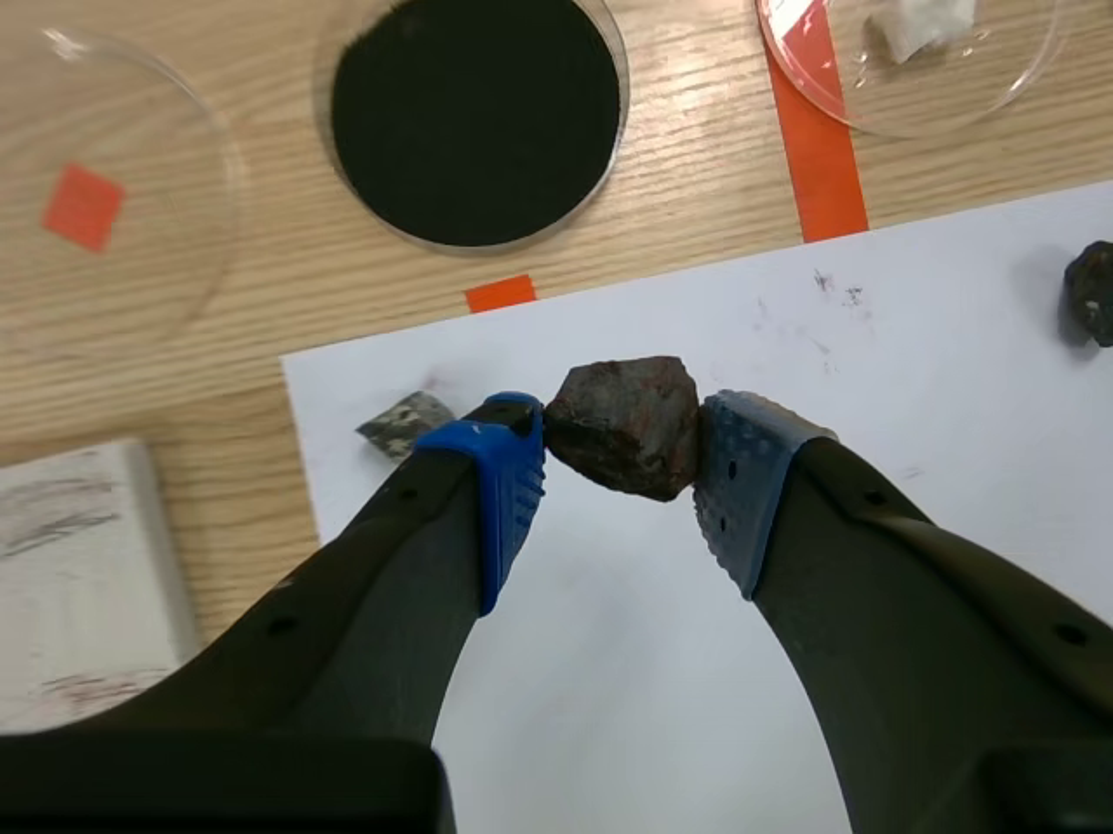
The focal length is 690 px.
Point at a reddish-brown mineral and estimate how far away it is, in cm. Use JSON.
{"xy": [626, 426], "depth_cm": 13.2}
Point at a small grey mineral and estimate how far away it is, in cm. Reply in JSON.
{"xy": [409, 423], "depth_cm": 18.1}
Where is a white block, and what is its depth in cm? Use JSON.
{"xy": [79, 582], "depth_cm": 19.0}
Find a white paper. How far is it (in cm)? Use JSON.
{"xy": [905, 436], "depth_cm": 20.6}
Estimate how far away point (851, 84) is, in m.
0.204
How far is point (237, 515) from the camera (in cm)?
20.2
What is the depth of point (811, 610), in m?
0.110
